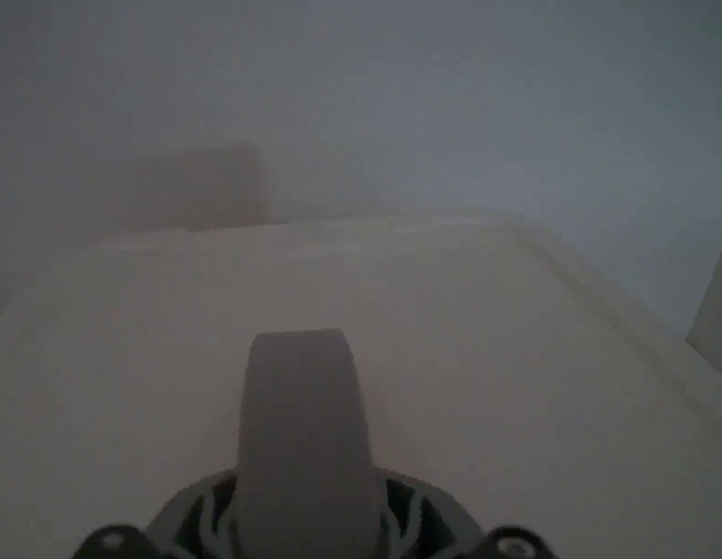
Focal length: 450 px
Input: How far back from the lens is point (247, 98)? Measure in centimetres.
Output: 33.7 centimetres
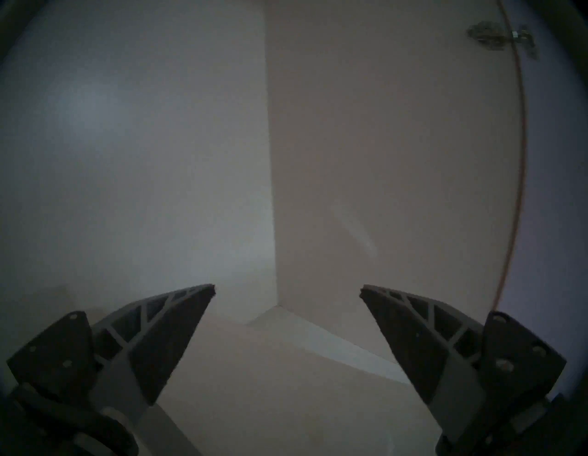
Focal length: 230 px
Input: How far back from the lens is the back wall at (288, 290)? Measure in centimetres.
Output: 65.2 centimetres
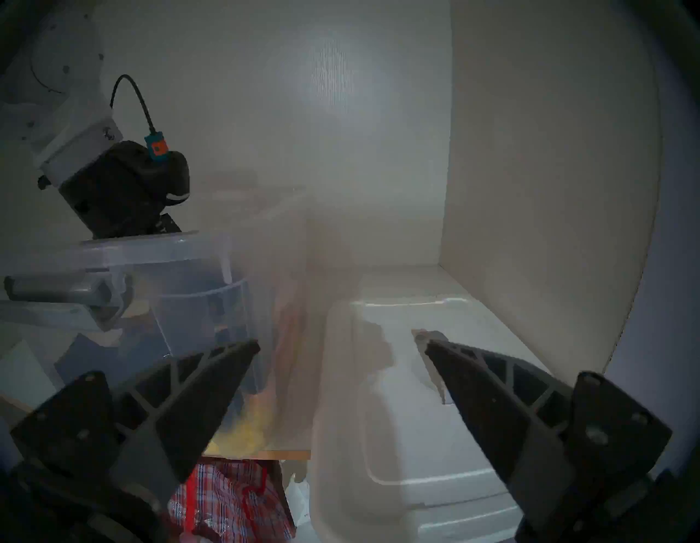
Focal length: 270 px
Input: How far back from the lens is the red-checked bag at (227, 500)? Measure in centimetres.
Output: 64.7 centimetres
